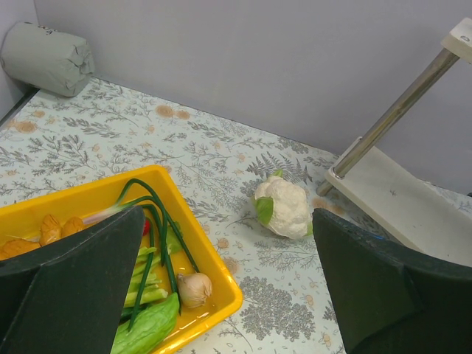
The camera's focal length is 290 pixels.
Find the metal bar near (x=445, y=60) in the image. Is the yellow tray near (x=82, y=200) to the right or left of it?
Left.
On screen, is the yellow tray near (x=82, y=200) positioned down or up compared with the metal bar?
Down.
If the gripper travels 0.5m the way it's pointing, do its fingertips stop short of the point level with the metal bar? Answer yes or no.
No.
